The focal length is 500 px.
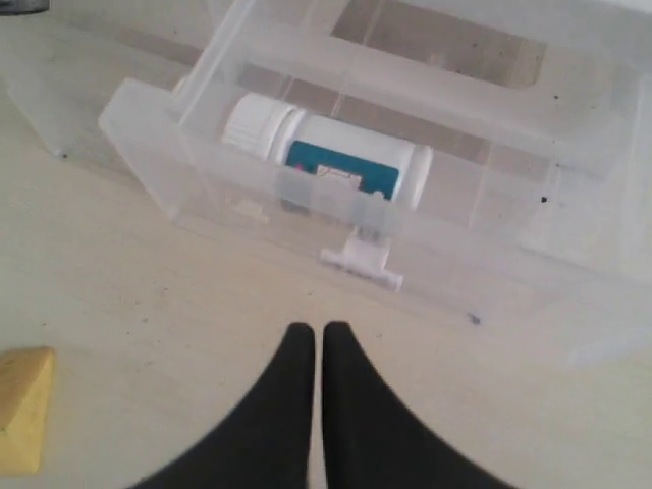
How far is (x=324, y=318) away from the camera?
1.122ft

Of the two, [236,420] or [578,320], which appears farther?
[578,320]

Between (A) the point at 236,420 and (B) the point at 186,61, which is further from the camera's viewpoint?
(B) the point at 186,61

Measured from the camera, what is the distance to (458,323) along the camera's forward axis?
34.2 centimetres

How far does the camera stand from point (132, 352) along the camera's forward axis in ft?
1.075

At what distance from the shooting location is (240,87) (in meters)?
0.247

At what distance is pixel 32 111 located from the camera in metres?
0.345

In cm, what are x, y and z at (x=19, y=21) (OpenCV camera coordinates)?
(-16.3, -10.7, 27.0)

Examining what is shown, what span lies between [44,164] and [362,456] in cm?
40.6

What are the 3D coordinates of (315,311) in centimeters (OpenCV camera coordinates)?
(-0.6, 6.1, 34.4)

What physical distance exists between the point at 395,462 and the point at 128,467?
28.5 centimetres

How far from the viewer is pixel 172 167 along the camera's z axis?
1.061 ft

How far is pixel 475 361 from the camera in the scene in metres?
0.330

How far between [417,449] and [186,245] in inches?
12.53

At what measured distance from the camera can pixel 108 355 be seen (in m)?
0.326

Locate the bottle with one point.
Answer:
(326, 158)

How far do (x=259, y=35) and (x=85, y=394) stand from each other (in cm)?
24.2
